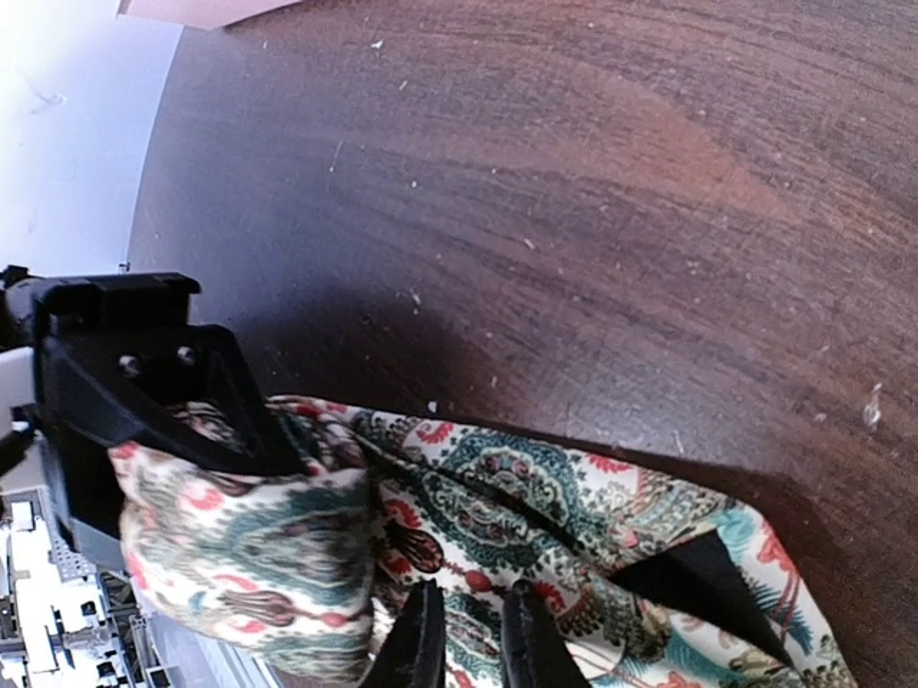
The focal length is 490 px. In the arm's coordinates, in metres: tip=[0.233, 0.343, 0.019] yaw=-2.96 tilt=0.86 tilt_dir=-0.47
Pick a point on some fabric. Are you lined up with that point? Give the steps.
Fabric: at (278, 566)
Where the gripper would land, going straight down: (484, 596)
Error right in the picture ~ -0.023 m
Error up in the picture ~ 0.010 m
Picture right, in the arm's axes = (cos(yaw), sin(yaw)) = (cos(-2.96), sin(-2.96)) = (-0.984, -0.181)
Picture up, in the arm's axes = (-sin(yaw), cos(yaw)) = (0.181, -0.984)
Move = error right * picture right + error up * picture up = -0.023 * (-0.984, -0.181) + 0.010 * (0.181, -0.984) = (0.024, -0.006) m
Target = tip + move = (0.233, 0.343) + (0.024, -0.006) = (0.257, 0.337) m
Distance to move = sqrt(0.024**2 + (-0.006)**2) = 0.025 m
Lined up (within 0.02 m)? 0.025 >= 0.02, so no
